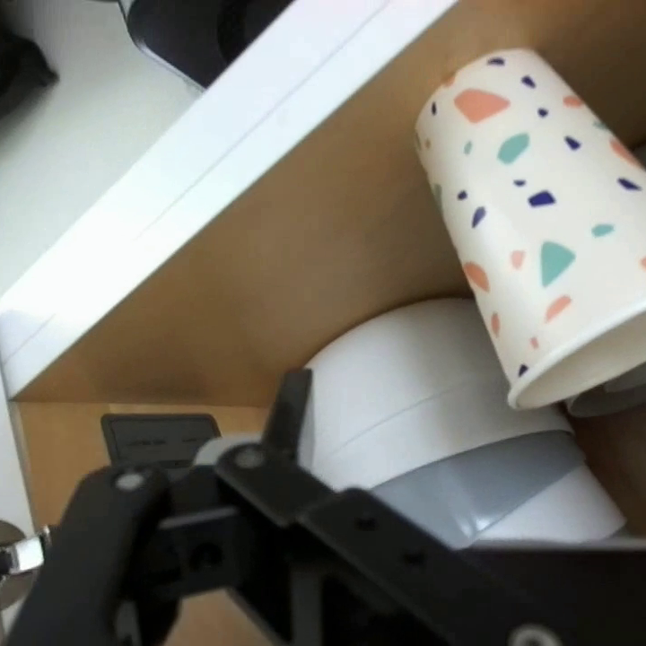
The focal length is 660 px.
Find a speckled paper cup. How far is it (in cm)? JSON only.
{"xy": [602, 279], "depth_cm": 19.2}
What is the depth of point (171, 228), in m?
0.28
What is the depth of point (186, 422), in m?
0.40
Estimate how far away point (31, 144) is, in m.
0.95
